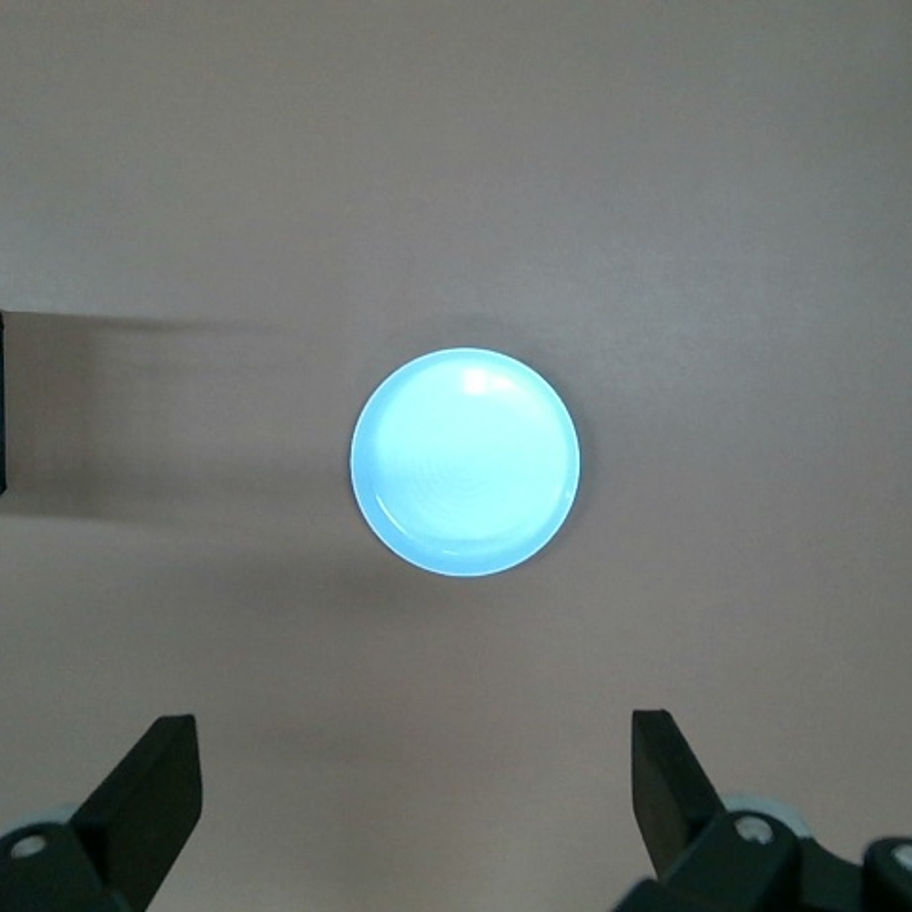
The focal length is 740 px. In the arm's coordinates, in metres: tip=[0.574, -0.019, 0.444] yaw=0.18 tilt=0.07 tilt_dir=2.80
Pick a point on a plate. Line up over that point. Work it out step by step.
Plate: pixel (464, 462)
Spot straight below the gripper: (480, 488)
Error right in the picture ≈ -0.014 m
Error up in the picture ≈ 0.021 m
Picture right, in the arm's axes = (cos(yaw), sin(yaw)) = (cos(0.18), sin(0.18)) = (0.984, 0.179)
Picture up, in the arm's axes = (-sin(yaw), cos(yaw)) = (-0.179, 0.984)
Move = error right · picture right + error up · picture up = -0.014 · (0.984, 0.179) + 0.021 · (-0.179, 0.984) = (-0.018, 0.018) m
New position = tip + move = (0.574, -0.019) + (-0.018, 0.018) = (0.556, -0.001) m
Distance to move = √((-0.018)² + 0.018²) = 0.025 m
Already lined up (within 0.02 m)? 0.025 ≥ 0.02, so no
